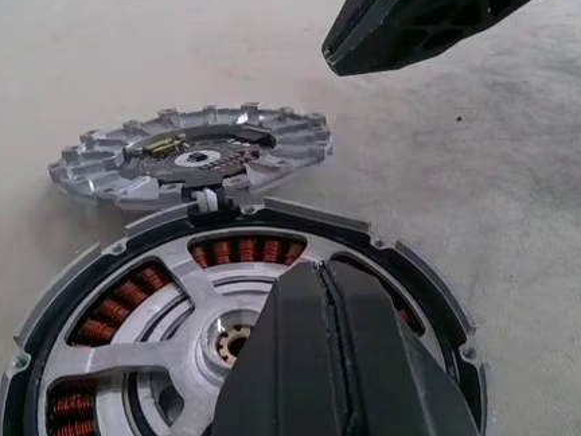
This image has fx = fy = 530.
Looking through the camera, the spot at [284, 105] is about 230 millimeters away.
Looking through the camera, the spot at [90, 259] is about 132 millimeters away.
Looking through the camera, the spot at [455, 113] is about 218 millimeters away.
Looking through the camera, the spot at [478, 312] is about 143 millimeters away.
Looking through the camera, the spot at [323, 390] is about 62 millimeters away.
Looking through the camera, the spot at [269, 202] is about 143 millimeters away.
